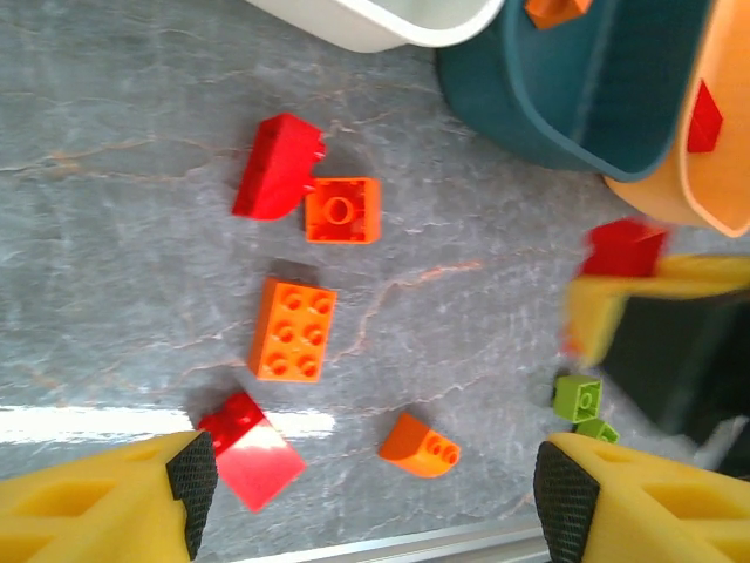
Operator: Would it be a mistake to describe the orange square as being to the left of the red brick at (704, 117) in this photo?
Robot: no
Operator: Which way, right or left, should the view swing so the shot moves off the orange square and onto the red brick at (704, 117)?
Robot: right
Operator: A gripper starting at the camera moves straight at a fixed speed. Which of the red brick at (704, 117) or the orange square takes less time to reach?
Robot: the orange square
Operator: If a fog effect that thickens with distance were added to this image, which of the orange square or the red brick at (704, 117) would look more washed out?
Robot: the red brick
